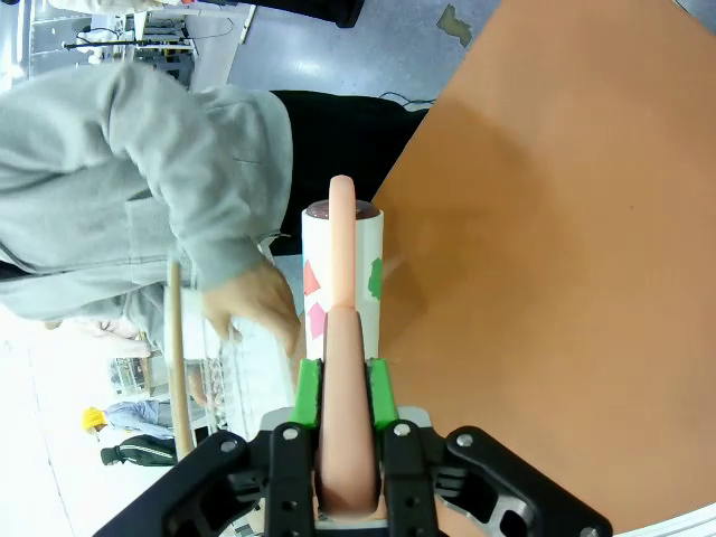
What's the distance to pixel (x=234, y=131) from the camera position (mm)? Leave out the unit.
550
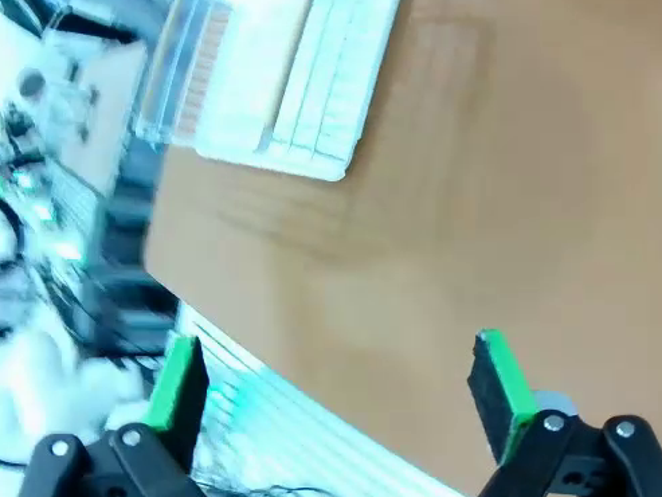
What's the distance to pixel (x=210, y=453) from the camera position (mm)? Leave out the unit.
904
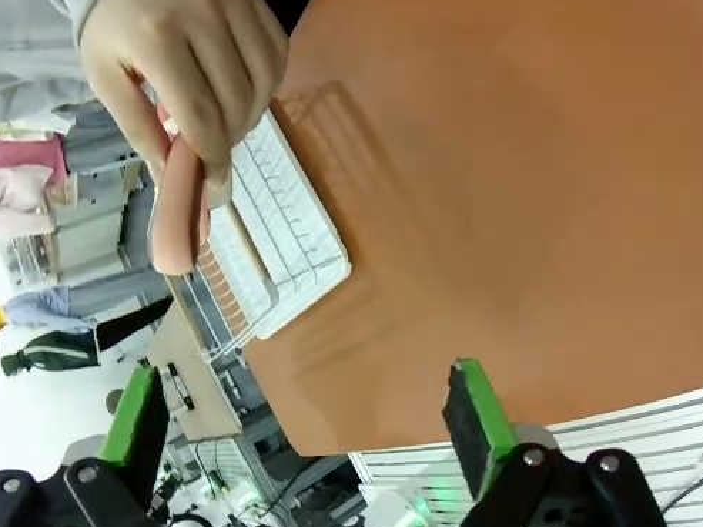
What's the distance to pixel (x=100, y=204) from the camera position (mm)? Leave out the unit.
4560
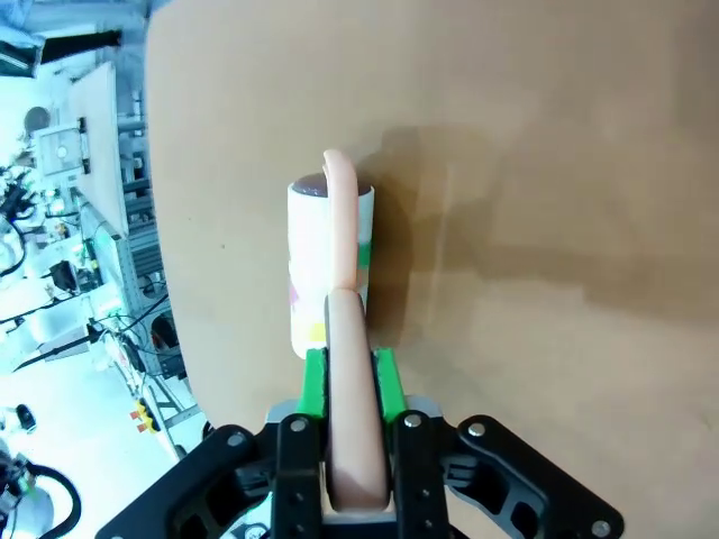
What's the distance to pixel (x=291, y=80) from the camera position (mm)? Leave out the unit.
241
